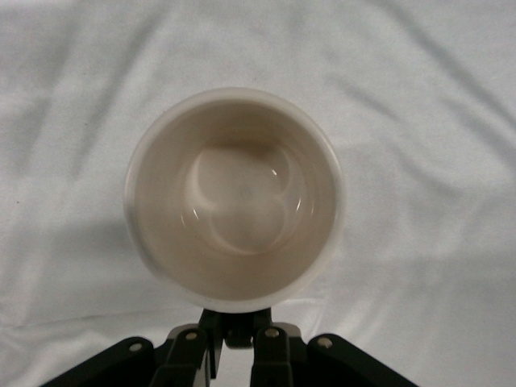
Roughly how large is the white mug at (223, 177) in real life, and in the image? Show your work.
Physical span: about 10.4 cm
Opposite edges: (185, 100), (284, 298)
Span in pixels = sqrt((284 - 185)^2 + (298 - 100)^2) = 221 px
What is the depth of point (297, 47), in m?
0.277
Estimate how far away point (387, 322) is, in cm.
28.1
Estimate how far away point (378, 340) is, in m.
0.282
